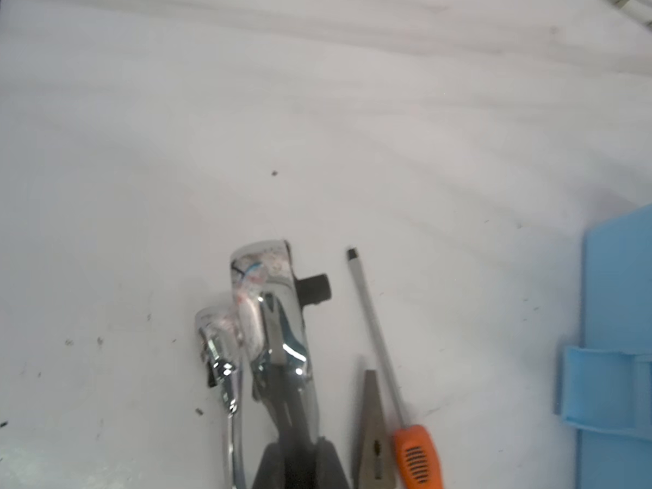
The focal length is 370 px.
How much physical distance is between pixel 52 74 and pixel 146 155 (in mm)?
66

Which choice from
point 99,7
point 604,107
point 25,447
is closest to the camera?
point 25,447

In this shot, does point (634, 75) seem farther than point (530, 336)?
Yes

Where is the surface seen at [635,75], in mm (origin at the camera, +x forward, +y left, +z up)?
(390, -304, 155)

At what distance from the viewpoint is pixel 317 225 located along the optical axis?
22.8cm

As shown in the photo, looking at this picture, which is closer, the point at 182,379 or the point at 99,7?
the point at 182,379

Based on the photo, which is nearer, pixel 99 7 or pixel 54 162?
pixel 54 162

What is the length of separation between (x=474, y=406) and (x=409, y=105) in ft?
0.65

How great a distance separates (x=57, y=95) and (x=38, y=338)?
124 mm

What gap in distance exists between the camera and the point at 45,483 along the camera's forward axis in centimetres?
15.0

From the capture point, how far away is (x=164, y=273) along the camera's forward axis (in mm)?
190

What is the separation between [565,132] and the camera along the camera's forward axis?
331 mm

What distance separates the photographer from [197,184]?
8.23 inches

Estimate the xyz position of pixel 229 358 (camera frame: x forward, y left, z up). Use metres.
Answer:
(0.171, 0.047, -0.051)

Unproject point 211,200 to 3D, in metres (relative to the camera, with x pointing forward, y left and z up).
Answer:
(0.209, 0.067, 0.024)

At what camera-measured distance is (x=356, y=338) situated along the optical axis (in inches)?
8.55

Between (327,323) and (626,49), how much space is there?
417 millimetres

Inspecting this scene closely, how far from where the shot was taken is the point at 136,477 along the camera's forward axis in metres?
0.16

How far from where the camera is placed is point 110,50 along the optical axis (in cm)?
21.2

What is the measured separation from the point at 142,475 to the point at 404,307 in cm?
16.5

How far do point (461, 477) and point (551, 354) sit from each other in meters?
0.10

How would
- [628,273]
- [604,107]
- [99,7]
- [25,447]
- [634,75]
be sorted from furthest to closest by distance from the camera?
1. [634,75]
2. [604,107]
3. [628,273]
4. [99,7]
5. [25,447]

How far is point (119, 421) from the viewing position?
165mm
